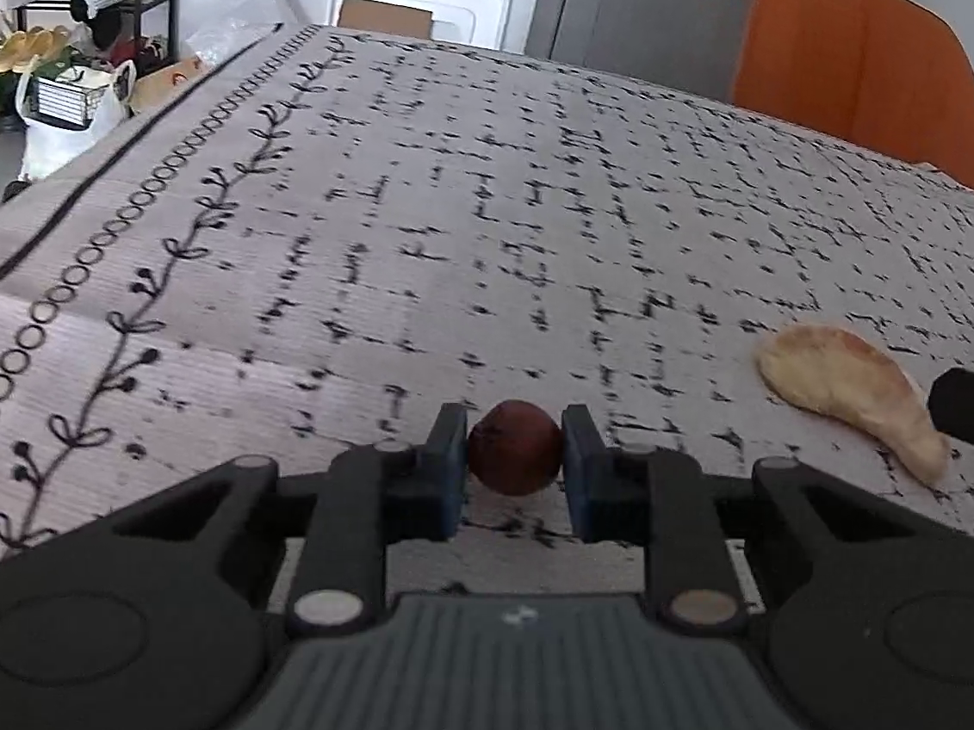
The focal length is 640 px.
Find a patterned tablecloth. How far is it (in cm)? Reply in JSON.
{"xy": [437, 228], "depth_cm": 25.3}
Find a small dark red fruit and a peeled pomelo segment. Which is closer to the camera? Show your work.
Small dark red fruit: at (514, 459), depth ~ 13.1 cm
Peeled pomelo segment: at (852, 396), depth ~ 21.3 cm
Compare the depths: 13.1 < 21.3
Answer: small dark red fruit
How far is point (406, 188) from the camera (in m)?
0.278
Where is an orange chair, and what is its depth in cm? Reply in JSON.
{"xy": [864, 63], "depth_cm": 75.5}
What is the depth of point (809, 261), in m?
0.303
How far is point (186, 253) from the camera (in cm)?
20.7
